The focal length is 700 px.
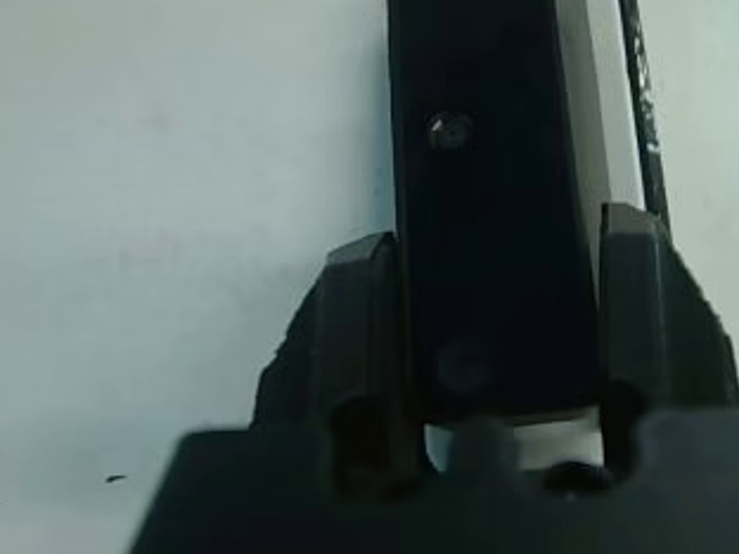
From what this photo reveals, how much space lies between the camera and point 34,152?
0.175 meters

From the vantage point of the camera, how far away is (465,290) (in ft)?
0.338

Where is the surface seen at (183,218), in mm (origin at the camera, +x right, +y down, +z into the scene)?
(-40, -13, 163)

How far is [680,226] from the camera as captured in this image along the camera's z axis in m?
0.138

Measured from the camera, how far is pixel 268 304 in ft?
0.506

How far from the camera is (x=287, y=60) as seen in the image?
0.168m

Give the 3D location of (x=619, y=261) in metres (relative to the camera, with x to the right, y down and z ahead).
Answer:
(0.033, -0.002, 0.090)

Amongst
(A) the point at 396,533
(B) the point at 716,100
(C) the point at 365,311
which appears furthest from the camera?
(B) the point at 716,100

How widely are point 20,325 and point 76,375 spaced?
0.018 m

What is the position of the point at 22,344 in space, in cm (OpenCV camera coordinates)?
(-7.2, 1.4, 16.4)

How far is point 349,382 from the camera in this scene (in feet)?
0.270

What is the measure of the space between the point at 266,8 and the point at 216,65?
1.8 centimetres

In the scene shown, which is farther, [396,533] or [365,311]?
[365,311]

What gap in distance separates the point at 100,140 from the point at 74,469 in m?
0.072

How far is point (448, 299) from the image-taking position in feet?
0.339

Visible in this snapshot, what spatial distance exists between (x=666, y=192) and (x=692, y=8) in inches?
1.79

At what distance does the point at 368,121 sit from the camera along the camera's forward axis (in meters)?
0.159

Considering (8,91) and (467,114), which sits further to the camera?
(8,91)

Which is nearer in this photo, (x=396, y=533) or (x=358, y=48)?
(x=396, y=533)

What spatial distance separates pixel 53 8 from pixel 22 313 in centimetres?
7.5

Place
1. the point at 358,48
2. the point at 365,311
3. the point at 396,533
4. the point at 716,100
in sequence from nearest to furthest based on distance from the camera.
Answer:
the point at 396,533
the point at 365,311
the point at 716,100
the point at 358,48

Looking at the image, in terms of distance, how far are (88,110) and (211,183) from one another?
0.036 metres

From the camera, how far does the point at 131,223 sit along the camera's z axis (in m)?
0.165
